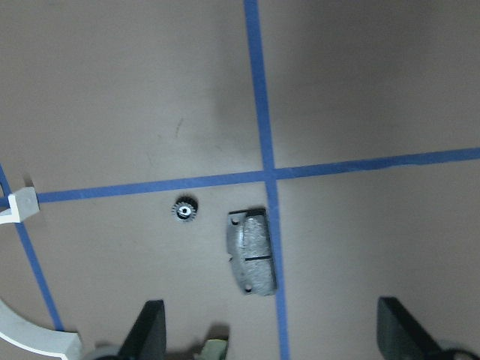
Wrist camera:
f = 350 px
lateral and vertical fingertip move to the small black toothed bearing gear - 7 cm to the left, then 2 cm up.
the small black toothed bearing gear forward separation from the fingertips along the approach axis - 15 cm.
